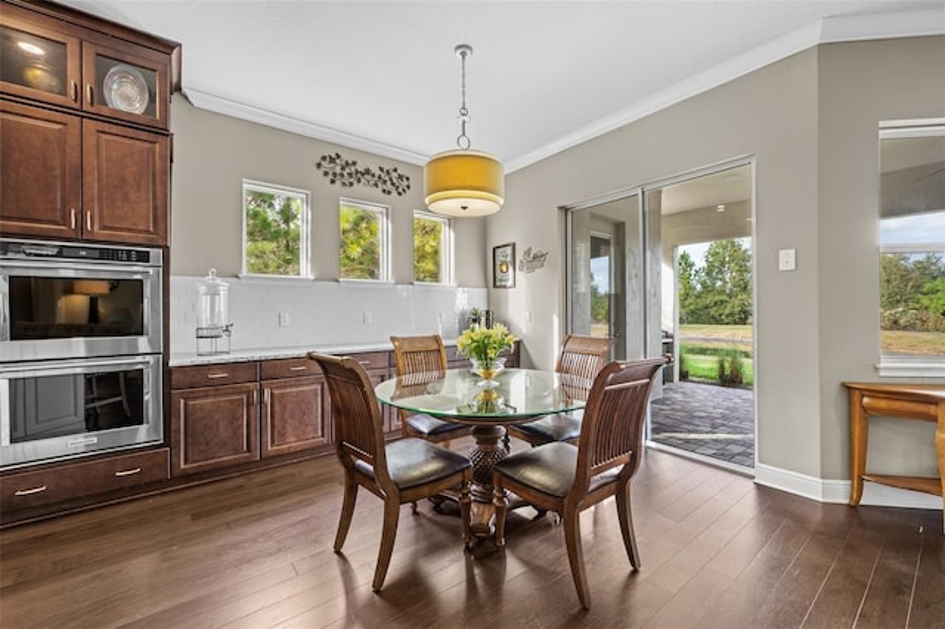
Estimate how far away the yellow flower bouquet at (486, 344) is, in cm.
246.5
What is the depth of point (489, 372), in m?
2.547
